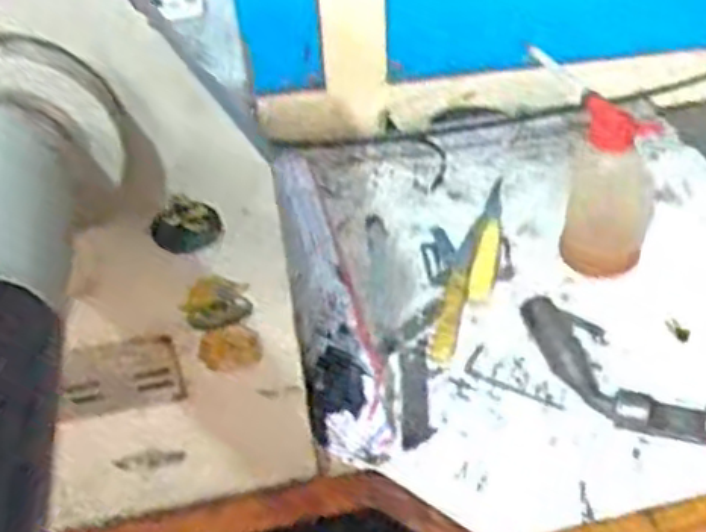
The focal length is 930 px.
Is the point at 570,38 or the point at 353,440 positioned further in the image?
the point at 570,38

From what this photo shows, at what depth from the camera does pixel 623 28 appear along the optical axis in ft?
3.34

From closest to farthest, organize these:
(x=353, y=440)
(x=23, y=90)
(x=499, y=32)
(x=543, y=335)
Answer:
(x=23, y=90)
(x=353, y=440)
(x=543, y=335)
(x=499, y=32)

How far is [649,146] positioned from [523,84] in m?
0.23

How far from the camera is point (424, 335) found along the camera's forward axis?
0.64m

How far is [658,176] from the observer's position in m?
0.77

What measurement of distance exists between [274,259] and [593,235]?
0.944 feet

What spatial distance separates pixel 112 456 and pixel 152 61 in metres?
0.23

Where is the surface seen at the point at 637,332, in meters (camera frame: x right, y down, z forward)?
(0.195, 0.046, 0.630)

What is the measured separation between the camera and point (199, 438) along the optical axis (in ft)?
1.72

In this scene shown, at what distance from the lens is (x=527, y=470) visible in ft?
1.80

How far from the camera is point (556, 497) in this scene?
0.53m

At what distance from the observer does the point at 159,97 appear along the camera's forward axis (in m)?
0.38

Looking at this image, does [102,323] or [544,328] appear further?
[544,328]

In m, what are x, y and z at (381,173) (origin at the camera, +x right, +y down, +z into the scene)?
(0.024, -0.080, 0.799)

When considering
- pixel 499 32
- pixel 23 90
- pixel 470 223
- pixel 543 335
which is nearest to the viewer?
pixel 23 90

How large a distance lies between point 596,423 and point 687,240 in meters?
0.21

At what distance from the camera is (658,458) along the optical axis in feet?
1.81

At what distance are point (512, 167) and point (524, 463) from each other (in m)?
0.32

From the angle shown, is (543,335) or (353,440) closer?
(353,440)

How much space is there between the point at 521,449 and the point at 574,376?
0.06m

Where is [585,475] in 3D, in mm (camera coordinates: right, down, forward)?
(136, 122, 541)

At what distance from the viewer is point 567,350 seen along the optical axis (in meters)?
0.60
